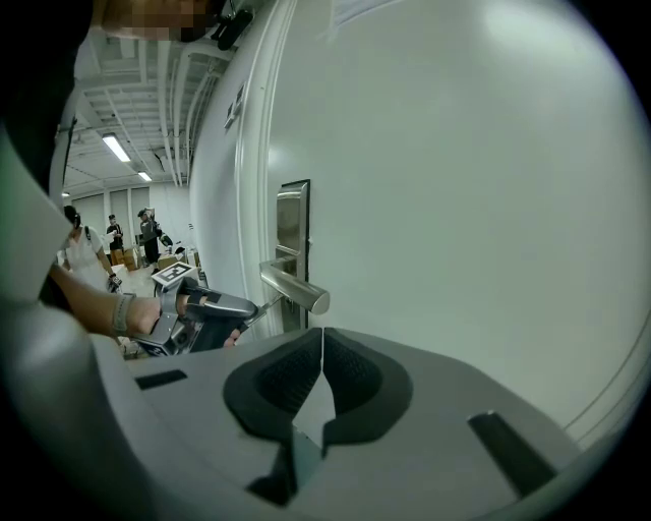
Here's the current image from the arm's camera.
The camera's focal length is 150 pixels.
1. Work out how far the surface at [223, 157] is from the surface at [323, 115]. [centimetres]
57.5
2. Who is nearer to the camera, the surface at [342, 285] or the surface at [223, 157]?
surface at [342, 285]
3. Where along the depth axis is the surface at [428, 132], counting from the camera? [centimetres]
9.9
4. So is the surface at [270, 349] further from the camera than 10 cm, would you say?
No.
